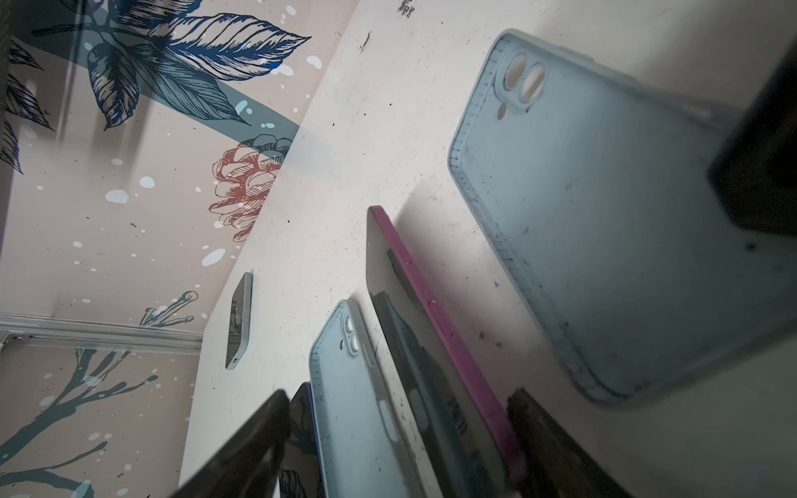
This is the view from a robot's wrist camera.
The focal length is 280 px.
### Where would the purple phone be in the camera's coordinate system (x right, y down, z forward)? Give x, y, z in centimeters.
(2.2, 5.5, 9.0)

